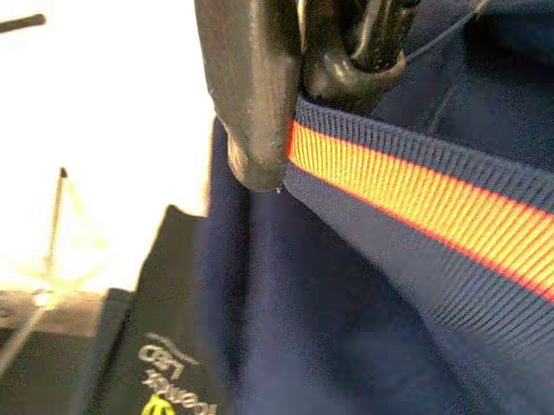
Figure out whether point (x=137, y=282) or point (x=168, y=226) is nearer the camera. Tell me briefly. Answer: Weighing point (x=168, y=226) against point (x=137, y=282) for camera distance, the nearer is point (x=137, y=282).
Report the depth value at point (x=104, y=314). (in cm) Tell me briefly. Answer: From the viewpoint of this photo, point (x=104, y=314) is 67.8 centimeters away.
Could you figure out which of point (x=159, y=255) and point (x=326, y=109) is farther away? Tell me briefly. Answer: Of point (x=159, y=255) and point (x=326, y=109), the one sitting further away is point (x=159, y=255).
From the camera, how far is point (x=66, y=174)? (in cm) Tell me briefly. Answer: From the lens, point (x=66, y=174) is about 95.0 centimeters away.
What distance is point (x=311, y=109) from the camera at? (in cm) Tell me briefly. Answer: Point (x=311, y=109) sits 6.2 centimeters from the camera.
